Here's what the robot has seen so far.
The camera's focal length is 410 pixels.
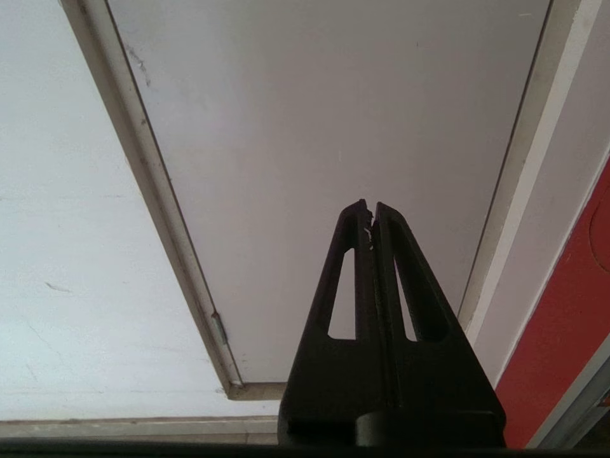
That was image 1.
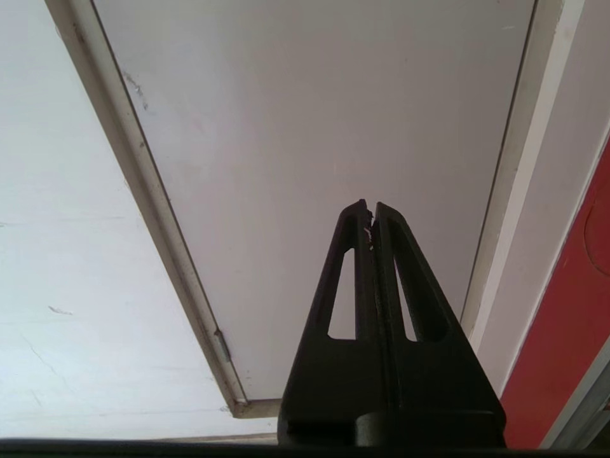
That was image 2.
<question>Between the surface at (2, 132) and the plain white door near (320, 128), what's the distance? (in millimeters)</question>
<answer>403mm.</answer>
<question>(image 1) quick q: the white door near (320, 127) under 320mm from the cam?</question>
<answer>Nope.</answer>
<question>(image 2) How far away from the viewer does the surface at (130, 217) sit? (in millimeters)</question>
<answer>633mm.</answer>
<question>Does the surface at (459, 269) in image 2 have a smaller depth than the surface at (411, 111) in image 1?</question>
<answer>Nope.</answer>
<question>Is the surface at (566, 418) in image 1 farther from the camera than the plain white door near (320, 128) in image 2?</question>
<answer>Yep.</answer>
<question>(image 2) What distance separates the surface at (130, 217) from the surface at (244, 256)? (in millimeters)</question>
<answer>190mm.</answer>
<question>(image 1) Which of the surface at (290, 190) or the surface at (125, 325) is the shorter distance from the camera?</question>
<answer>The surface at (290, 190).</answer>
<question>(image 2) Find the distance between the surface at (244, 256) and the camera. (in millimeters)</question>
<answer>722mm.</answer>
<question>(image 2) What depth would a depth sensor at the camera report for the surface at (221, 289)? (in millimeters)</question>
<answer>777mm.</answer>
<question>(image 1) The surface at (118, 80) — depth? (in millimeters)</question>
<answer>537mm.</answer>
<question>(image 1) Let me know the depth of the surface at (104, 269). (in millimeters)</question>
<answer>736mm.</answer>
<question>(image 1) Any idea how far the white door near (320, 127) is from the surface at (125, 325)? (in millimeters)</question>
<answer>578mm.</answer>
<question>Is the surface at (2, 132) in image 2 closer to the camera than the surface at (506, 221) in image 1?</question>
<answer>Yep.</answer>
